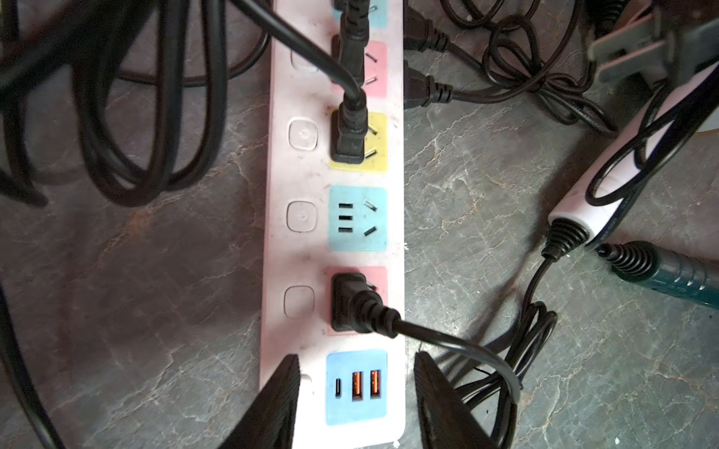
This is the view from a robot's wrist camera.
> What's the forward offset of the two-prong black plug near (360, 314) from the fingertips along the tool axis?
Depth-wise, along the approach, the two-prong black plug near (360, 314) lies in front of the fingers by 16 mm.
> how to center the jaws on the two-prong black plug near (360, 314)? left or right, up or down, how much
To point right at the two-prong black plug near (360, 314), I need to shift 2 mm to the right and 8 mm up.
